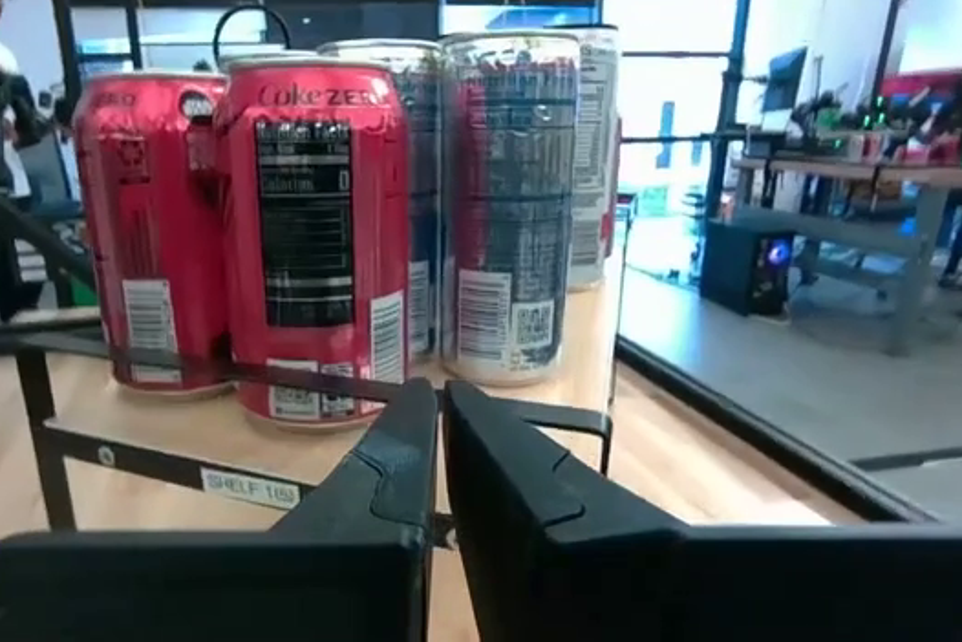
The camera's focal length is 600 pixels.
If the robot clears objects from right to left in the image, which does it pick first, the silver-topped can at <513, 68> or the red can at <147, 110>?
the silver-topped can

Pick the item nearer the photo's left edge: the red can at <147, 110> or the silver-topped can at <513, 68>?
the red can

